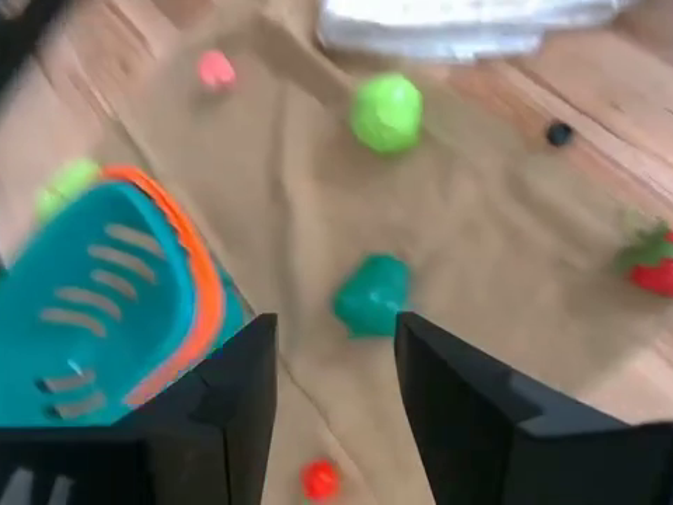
If you covered the half of the photo that does show the strawberry near [662, 261], which half would stay visible, left or right? Left
With x increasing to the right across the image, is the x-coordinate of the green ball near [384, 118] less than that of the strawberry near [662, 261]? Yes
Which side of the image has the small dark ball near [560, 133] in it, right or left? Right
With x increasing to the right across the image, is the x-coordinate of the green ball near [384, 118] greater than that of the small dark ball near [560, 133]? No
If y counts upward from the bottom of the image, does min(y of the small red ball near [320, 474], y of the small dark ball near [560, 133]) equal the y of the small red ball near [320, 474]? Yes
